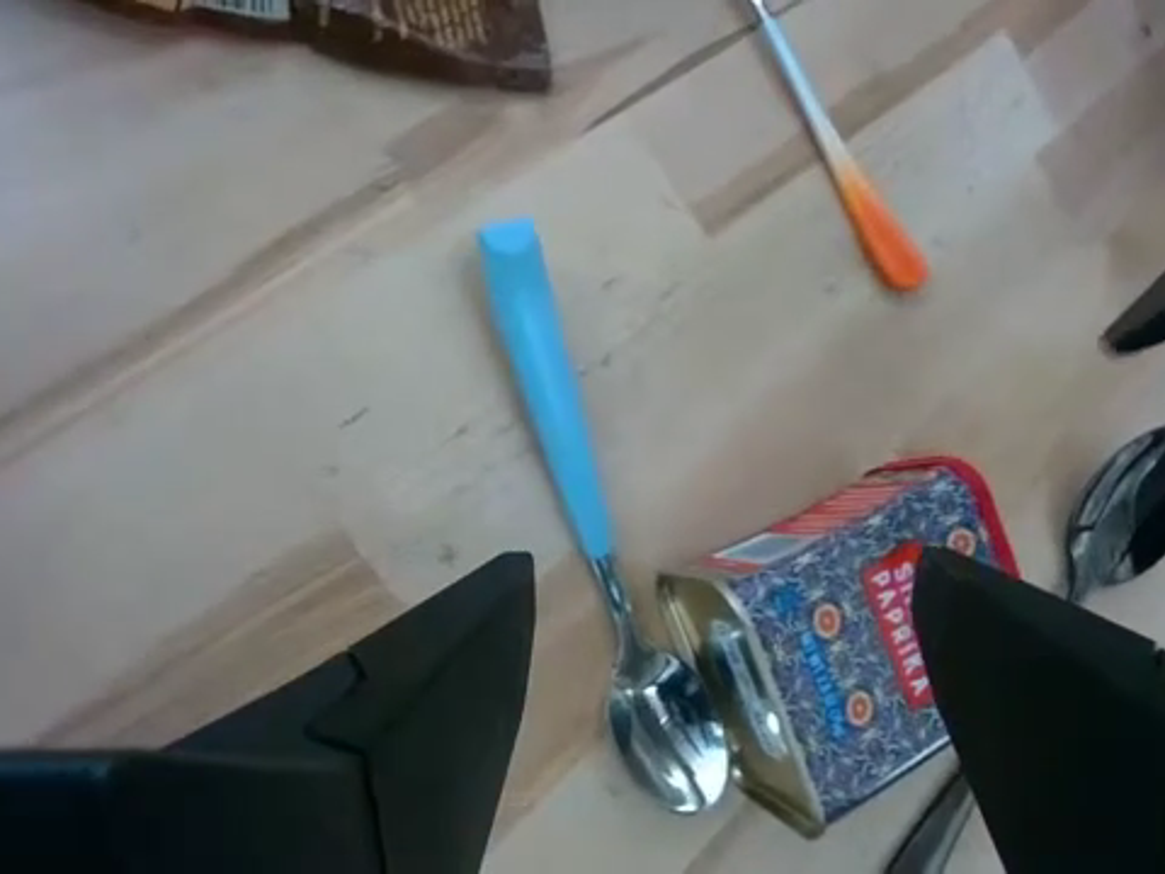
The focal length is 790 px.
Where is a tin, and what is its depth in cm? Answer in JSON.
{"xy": [787, 608], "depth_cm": 17.8}
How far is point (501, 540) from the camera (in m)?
0.199
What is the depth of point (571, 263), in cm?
21.2
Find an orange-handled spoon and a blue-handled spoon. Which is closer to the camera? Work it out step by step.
Orange-handled spoon: pixel (889, 251), depth ≈ 25.0 cm
Blue-handled spoon: pixel (668, 736), depth ≈ 19.9 cm
Compare the depths: 19.9 < 25.0
Closer to the camera: blue-handled spoon
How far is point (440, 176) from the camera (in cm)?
20.0
